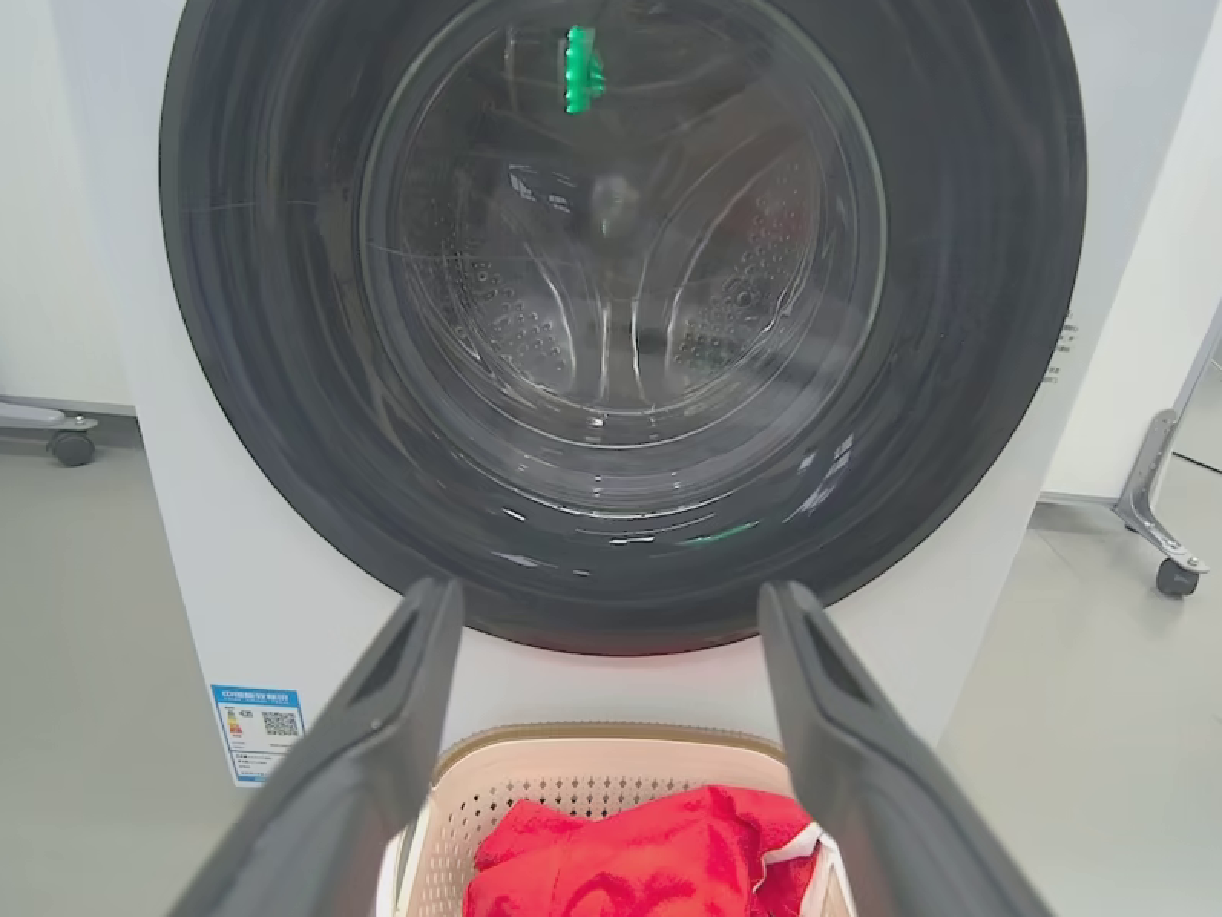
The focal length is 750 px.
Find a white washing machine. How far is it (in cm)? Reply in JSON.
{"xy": [612, 229], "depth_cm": 43.5}
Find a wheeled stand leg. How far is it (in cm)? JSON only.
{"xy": [1178, 574], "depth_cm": 107.5}
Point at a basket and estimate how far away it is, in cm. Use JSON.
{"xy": [592, 770], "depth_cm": 55.6}
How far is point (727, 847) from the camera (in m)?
0.513
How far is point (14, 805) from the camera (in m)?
0.604
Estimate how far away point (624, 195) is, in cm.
42.4
